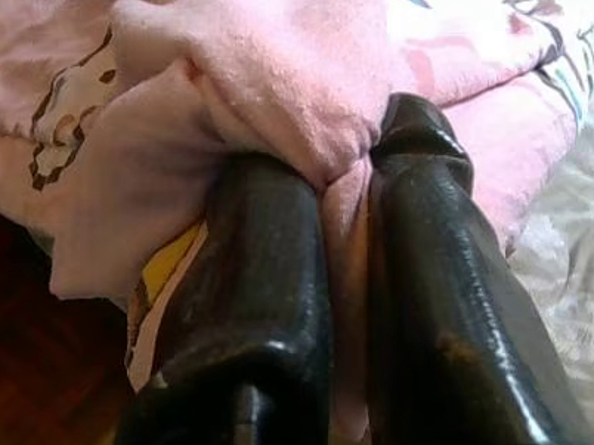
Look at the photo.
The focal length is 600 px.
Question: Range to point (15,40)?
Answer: 53 centimetres

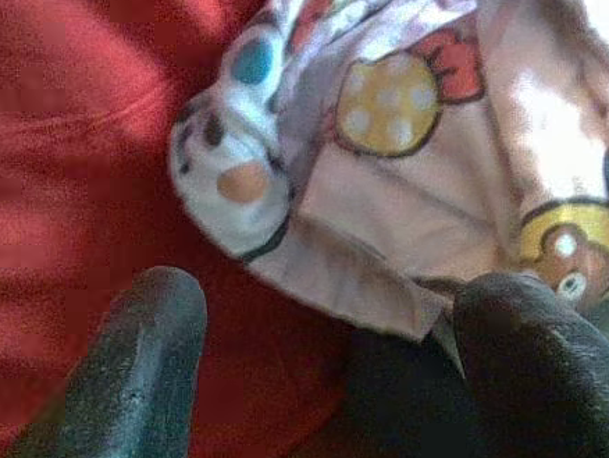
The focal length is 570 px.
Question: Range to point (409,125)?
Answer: 32 centimetres

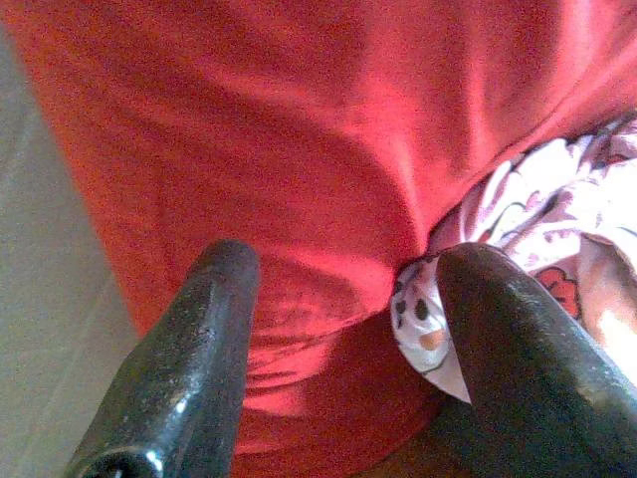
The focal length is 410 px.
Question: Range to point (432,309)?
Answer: 41 centimetres

